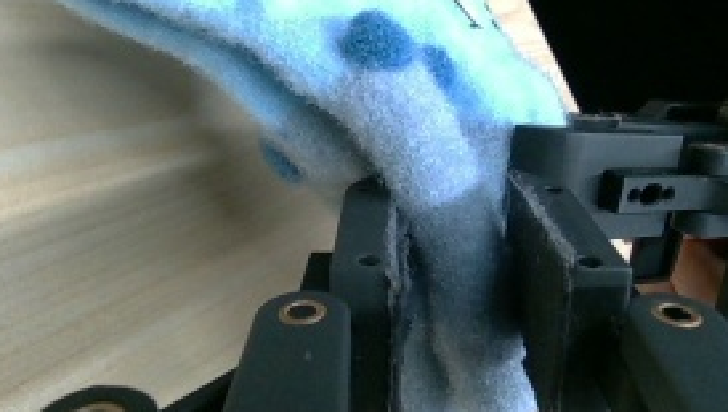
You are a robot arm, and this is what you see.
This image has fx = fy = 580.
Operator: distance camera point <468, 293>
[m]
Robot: 0.091 m
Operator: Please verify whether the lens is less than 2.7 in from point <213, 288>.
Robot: no
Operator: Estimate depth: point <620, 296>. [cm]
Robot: 6.9 cm
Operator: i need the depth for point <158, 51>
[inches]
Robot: 5.9 in
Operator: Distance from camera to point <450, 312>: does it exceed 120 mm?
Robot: no
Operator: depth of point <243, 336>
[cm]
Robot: 14.1 cm
